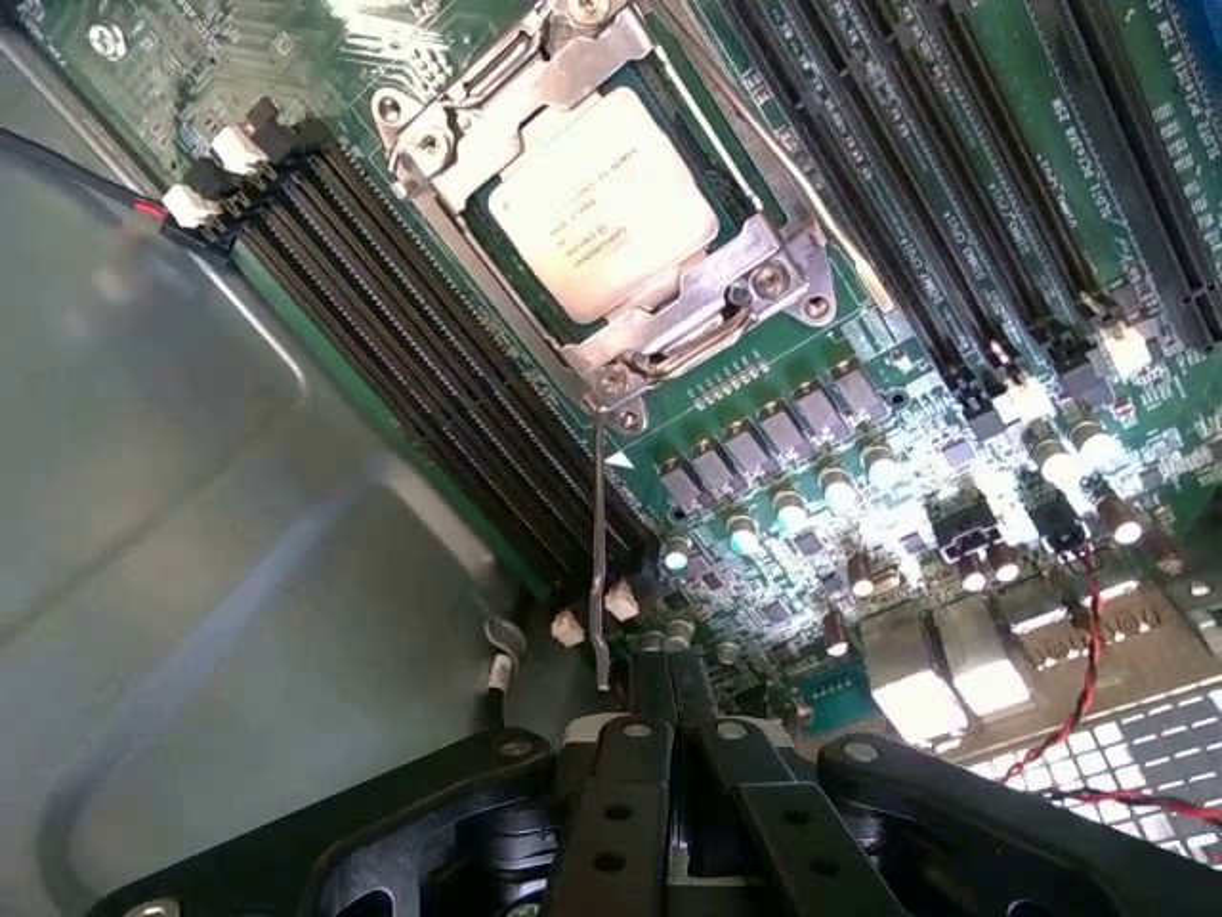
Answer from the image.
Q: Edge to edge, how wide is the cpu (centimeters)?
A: around 4.3 cm
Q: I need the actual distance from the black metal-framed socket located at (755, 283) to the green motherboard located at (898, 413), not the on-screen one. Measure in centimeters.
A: around 5.2 cm
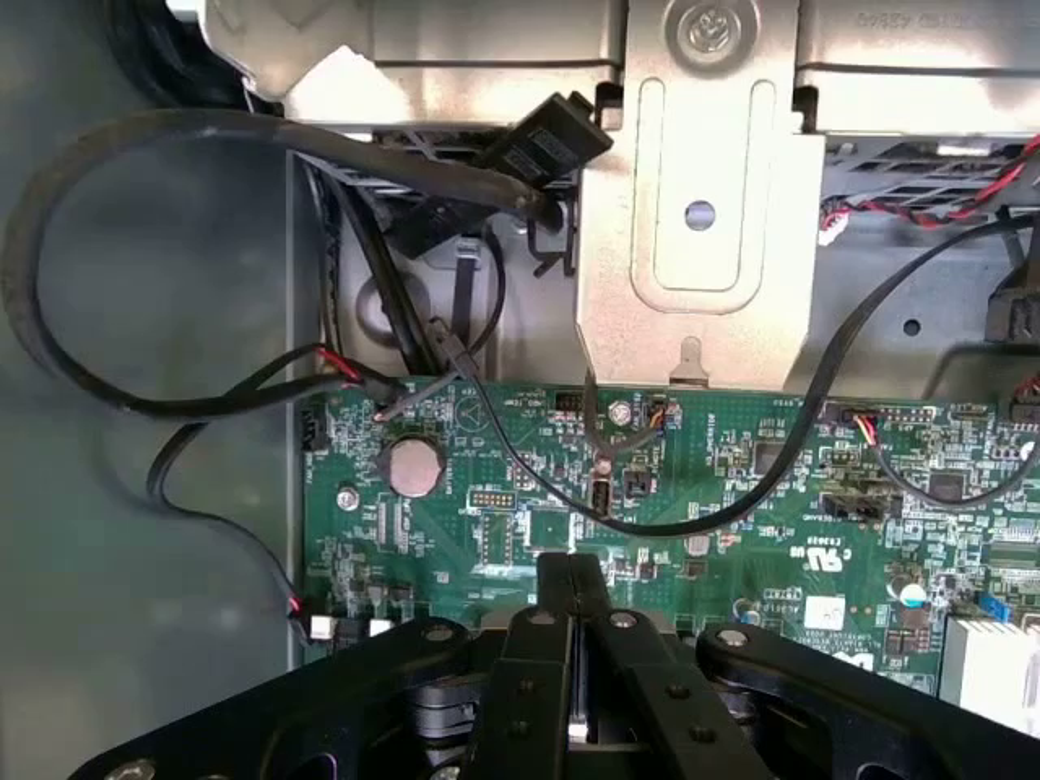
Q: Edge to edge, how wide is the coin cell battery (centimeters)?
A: around 2.2 cm
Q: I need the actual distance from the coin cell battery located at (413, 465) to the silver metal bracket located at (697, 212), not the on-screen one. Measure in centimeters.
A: around 13.3 cm
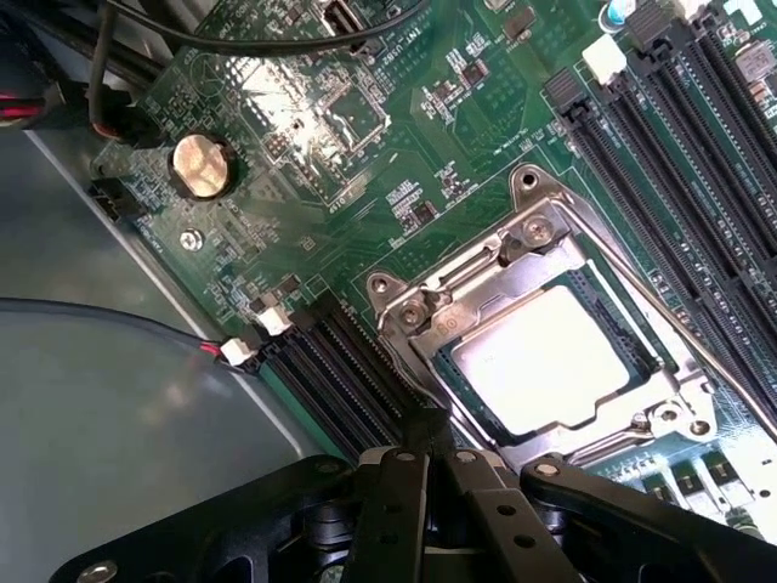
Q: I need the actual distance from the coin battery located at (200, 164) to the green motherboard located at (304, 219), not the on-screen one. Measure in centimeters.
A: around 3.8 cm
